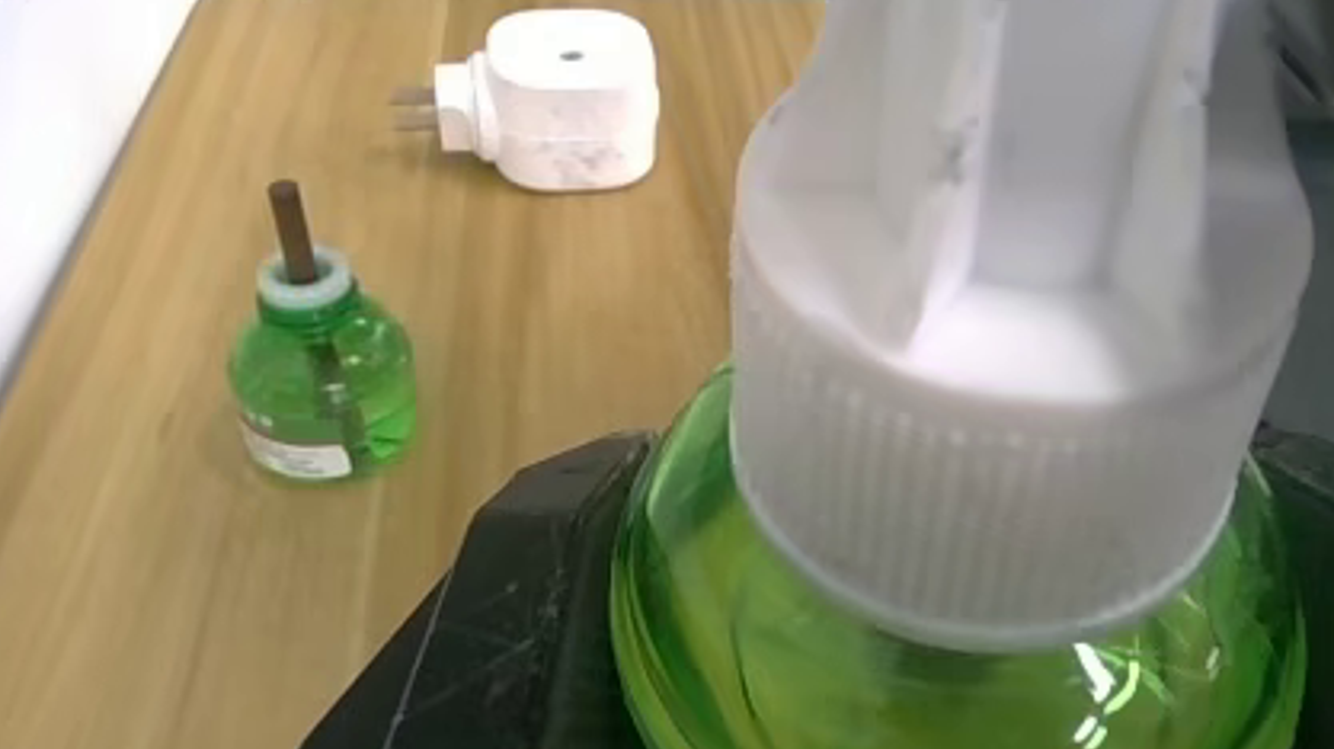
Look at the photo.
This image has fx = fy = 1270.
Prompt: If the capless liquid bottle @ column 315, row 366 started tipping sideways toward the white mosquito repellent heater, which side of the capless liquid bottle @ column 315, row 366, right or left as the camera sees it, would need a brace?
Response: Right.

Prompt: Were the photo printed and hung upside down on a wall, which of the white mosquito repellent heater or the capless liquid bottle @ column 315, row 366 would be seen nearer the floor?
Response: The white mosquito repellent heater.

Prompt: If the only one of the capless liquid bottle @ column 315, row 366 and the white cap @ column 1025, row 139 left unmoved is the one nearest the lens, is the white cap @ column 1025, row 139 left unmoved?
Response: Yes.

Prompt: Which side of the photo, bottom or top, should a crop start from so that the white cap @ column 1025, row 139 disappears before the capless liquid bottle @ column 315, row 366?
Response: Top.

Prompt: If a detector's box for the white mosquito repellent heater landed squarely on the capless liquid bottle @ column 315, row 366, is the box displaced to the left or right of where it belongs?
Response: Left.

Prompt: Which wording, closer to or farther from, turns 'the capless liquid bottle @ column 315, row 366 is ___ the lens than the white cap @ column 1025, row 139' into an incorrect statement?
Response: Closer to.

